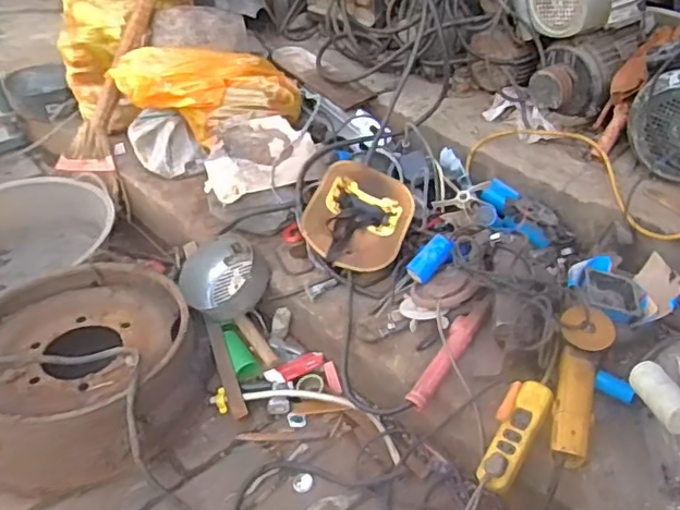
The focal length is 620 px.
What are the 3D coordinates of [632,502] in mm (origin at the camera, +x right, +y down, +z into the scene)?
(472, 403, 928)

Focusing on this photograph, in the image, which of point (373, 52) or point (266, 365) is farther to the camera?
point (373, 52)

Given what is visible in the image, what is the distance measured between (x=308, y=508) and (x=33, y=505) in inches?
19.14

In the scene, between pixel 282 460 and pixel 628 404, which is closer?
pixel 628 404

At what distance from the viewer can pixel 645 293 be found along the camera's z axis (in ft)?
3.797

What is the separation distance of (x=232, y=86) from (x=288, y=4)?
0.638 metres

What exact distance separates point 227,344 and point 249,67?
756mm

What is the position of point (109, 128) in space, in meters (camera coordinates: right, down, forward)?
(-0.601, -0.341, 1.805)

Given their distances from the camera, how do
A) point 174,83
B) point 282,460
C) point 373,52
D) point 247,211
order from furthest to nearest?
point 373,52 → point 174,83 → point 247,211 → point 282,460

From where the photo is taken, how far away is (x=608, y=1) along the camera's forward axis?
1323 millimetres

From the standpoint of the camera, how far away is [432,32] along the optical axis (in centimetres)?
159.0

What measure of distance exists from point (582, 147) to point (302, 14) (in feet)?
3.562

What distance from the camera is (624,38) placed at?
1470 millimetres

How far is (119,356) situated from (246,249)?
0.350m

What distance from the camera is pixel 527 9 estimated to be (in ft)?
4.737

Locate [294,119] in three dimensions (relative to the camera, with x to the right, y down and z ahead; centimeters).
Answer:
(-10.8, -35.6, 167.2)

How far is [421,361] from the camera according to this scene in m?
1.190

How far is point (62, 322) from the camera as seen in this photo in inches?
54.77

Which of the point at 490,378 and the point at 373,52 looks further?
the point at 373,52

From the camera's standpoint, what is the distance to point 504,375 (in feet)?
3.587

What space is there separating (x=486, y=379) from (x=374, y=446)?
0.874 feet

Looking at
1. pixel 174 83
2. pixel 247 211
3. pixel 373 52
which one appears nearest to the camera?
pixel 247 211

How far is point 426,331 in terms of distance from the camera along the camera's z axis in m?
1.191
